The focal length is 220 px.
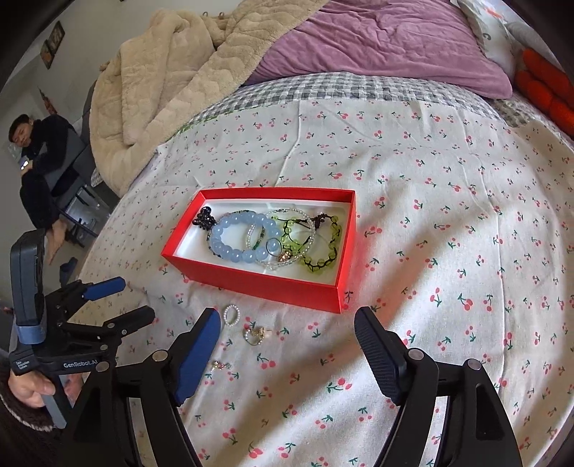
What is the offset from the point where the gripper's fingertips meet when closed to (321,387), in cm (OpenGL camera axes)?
(2.4, -6.2, -1.0)

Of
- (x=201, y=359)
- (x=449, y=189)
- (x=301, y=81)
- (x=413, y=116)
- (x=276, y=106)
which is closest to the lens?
(x=201, y=359)

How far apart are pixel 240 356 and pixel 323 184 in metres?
0.209

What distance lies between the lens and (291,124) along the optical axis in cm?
33.9

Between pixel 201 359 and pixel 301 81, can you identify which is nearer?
pixel 201 359

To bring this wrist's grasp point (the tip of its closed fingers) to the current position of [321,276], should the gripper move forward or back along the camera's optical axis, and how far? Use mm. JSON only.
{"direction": "forward", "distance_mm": 38}

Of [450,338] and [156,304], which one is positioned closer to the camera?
[450,338]

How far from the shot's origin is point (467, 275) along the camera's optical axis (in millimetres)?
158

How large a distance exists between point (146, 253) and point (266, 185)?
0.685 ft

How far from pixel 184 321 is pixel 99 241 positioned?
1.347 ft

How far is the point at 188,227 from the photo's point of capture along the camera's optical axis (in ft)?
0.761

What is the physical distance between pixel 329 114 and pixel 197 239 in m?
0.286

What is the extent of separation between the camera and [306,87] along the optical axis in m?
0.359

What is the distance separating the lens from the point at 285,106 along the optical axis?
338 mm

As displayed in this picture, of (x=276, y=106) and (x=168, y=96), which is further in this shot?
(x=168, y=96)

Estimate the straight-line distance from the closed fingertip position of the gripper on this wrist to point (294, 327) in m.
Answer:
0.065

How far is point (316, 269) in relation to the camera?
17.2 cm

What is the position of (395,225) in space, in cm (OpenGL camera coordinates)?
(11.0, 2.8, -20.5)

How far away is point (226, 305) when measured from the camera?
0.215 meters

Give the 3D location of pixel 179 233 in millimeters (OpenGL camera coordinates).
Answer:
(-119, 21, -223)

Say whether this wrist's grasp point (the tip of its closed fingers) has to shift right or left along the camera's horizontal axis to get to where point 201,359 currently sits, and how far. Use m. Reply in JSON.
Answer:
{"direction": "left", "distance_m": 0.039}

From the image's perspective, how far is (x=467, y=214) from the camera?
0.597 ft

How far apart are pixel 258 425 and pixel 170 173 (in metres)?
0.444

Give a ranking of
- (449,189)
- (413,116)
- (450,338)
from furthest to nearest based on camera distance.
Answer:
(413,116)
(449,189)
(450,338)

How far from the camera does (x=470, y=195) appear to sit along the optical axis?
0.648 feet

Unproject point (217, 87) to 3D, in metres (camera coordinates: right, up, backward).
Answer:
(-0.199, 0.464, -0.472)

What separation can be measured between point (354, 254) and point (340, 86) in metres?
0.360
